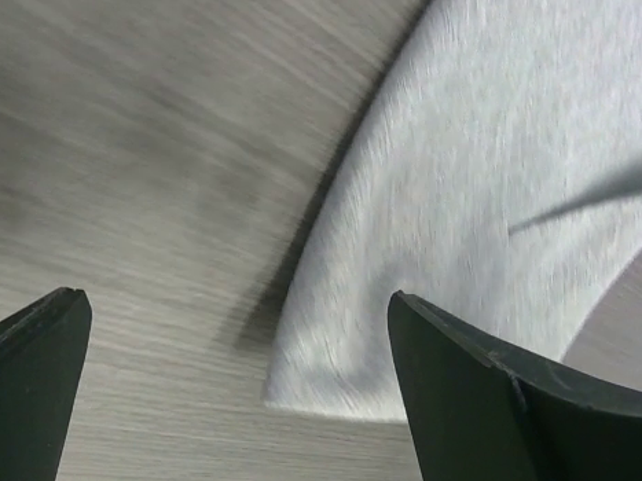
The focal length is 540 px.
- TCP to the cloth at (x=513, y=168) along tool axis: 11.9 cm
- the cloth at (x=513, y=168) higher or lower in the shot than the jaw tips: higher
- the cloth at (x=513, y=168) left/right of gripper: right
